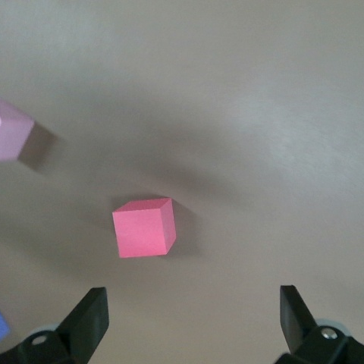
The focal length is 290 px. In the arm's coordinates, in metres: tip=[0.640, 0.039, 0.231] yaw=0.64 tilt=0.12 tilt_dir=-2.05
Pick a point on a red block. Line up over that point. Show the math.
Red block: at (145, 227)
Where the gripper would land: (223, 198)
Error right in the picture ≈ -0.087 m
Error up in the picture ≈ -0.021 m
Picture right, in the arm's axes = (cos(yaw), sin(yaw)) = (cos(0.64), sin(0.64)) = (0.802, 0.597)
Picture up, in the arm's axes = (-sin(yaw), cos(yaw)) = (-0.597, 0.802)
Move = error right × picture right + error up × picture up = -0.087 × (0.802, 0.597) + (-0.021) × (-0.597, 0.802) = (-0.057, -0.069) m
Target = tip + move = (0.640, 0.039) + (-0.057, -0.069) = (0.583, -0.030) m
Length of the move = √((-0.057)² + (-0.069)²) = 0.089 m
Lined up already (within 0.02 m)? 0.089 ≥ 0.02, so no
